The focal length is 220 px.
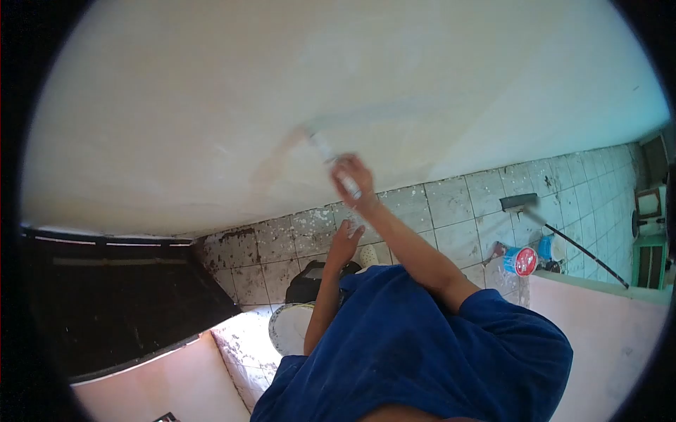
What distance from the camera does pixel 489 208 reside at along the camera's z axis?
1268 millimetres

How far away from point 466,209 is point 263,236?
4.659 ft

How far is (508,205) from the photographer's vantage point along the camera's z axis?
1257mm

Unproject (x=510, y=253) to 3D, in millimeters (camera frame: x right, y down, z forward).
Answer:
(1107, 311, 1207)

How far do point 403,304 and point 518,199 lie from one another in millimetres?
1491

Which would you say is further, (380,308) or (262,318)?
(262,318)

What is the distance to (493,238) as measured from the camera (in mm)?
1263

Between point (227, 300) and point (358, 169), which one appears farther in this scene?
point (227, 300)

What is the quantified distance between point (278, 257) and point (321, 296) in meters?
1.094

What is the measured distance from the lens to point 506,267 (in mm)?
1202

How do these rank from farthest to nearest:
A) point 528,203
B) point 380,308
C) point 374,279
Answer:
1. point 528,203
2. point 374,279
3. point 380,308

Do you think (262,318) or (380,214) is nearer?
(380,214)

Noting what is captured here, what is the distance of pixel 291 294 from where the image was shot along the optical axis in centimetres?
96.7

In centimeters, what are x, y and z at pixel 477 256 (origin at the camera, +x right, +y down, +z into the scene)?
(84.5, 32.3, 126.5)

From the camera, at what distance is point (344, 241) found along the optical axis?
496 mm

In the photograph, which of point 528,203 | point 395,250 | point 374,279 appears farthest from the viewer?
point 528,203

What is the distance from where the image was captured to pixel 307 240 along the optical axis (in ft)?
4.626

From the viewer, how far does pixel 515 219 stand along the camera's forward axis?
48.76 inches

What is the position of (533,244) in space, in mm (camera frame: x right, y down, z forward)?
(1347, 264, 1186)

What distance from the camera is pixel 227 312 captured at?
1.375 metres

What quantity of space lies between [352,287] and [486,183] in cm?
129.0

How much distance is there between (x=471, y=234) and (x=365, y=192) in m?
1.200

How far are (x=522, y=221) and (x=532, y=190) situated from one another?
295 millimetres
